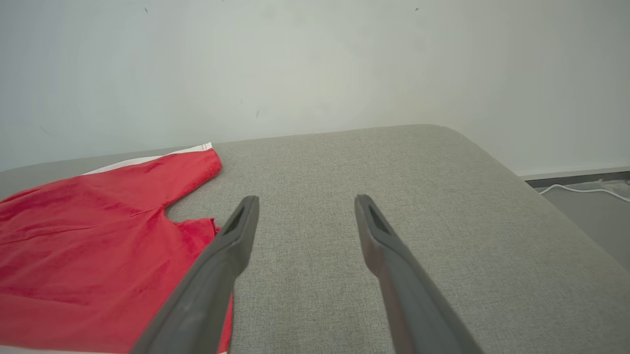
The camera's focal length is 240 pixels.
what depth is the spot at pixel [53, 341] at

~17.1 centimeters

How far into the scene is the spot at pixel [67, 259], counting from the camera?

~23.7 centimeters

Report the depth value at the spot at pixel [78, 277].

~22.4 centimeters

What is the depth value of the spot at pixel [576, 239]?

~24.1 centimeters

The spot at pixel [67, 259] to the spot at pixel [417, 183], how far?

~40.6 centimeters

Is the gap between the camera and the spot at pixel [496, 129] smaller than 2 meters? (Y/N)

Y

